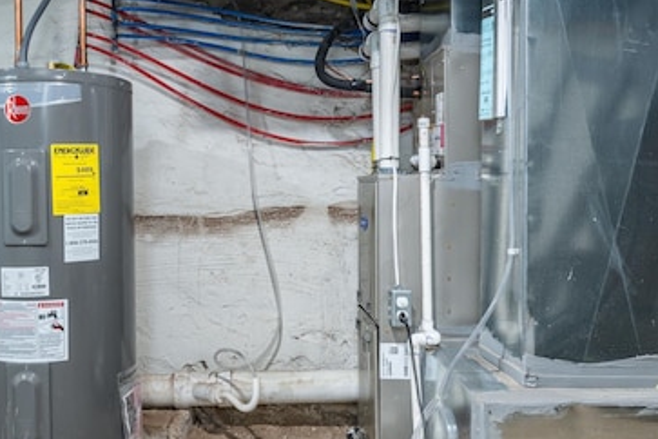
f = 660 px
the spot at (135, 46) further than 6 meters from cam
no
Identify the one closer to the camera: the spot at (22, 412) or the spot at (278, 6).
the spot at (22, 412)
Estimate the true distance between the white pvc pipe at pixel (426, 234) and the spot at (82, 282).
1.05 meters
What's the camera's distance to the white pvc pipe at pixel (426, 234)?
1.99 meters
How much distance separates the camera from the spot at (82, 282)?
1.99 meters
